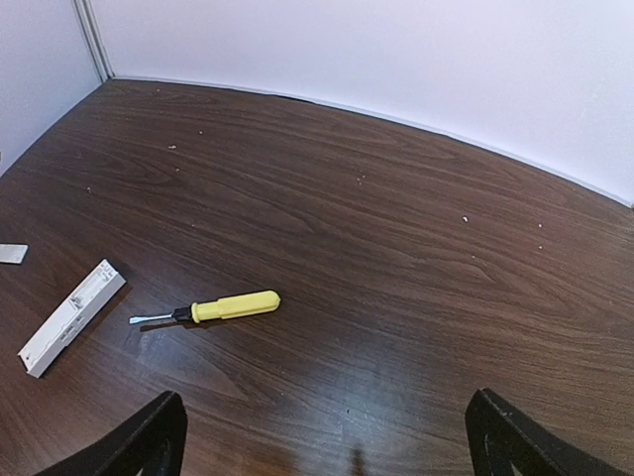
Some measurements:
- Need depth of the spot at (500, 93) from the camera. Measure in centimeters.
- 41.3 cm.
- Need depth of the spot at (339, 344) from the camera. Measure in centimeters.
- 29.0 cm.
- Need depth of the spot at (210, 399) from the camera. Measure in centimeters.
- 25.6 cm.
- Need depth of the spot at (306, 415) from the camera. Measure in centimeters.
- 25.1 cm.
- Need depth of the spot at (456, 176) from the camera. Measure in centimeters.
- 42.5 cm.
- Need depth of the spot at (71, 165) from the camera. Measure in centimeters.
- 43.6 cm.
